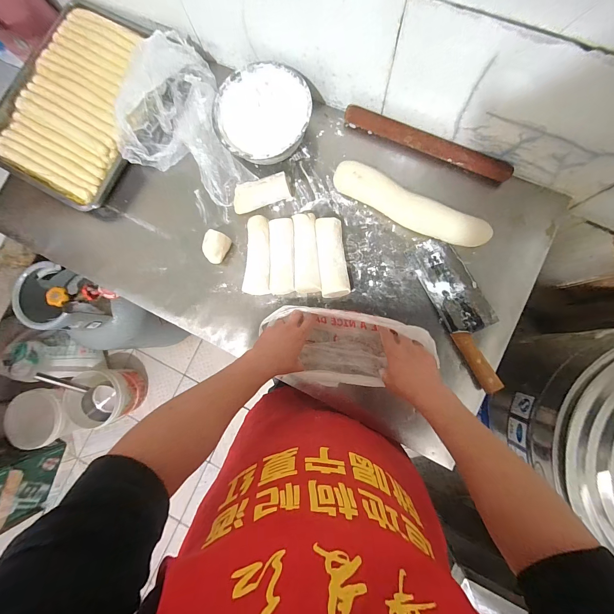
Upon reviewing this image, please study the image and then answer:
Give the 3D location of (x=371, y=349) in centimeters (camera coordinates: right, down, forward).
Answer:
(13.1, 8.7, 58.7)

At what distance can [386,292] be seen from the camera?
0.604m

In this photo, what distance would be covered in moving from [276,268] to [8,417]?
4.915 feet

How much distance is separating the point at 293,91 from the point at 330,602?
0.748 meters

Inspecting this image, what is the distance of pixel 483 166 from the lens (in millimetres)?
585

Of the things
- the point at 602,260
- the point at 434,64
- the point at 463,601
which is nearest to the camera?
the point at 463,601

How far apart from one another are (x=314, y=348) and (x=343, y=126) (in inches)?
19.56

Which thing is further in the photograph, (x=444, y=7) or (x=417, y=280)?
(x=417, y=280)

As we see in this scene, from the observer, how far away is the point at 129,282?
2.207 ft

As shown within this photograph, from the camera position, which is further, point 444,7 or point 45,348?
point 45,348

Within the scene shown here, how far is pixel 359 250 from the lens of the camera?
0.623 m

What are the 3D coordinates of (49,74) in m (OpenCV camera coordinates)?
(-0.610, -0.550, 0.683)

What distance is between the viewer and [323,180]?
0.642m

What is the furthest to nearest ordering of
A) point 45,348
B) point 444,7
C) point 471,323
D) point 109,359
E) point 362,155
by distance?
1. point 109,359
2. point 45,348
3. point 362,155
4. point 471,323
5. point 444,7

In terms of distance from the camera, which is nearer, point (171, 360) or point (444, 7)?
point (444, 7)

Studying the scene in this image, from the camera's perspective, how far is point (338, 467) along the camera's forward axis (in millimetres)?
346

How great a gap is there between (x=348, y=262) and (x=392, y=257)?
0.308 feet

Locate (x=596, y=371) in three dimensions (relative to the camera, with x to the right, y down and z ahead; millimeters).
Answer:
(538, 120, 538)

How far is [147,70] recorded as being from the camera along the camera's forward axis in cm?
59.6

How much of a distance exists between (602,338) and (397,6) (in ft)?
2.354

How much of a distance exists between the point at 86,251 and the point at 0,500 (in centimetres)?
127.1

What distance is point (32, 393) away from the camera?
1.290 metres

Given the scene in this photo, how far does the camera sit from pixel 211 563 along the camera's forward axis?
22.6cm
